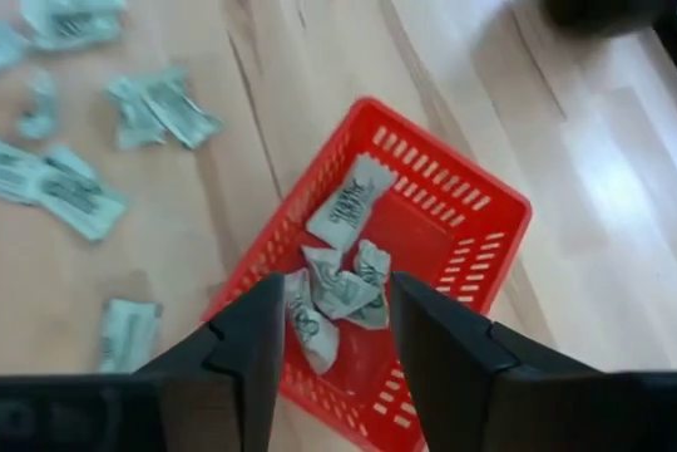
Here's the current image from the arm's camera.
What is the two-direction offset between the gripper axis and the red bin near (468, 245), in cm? right 9cm / down 5cm
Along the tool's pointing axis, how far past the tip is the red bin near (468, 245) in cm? about 14cm
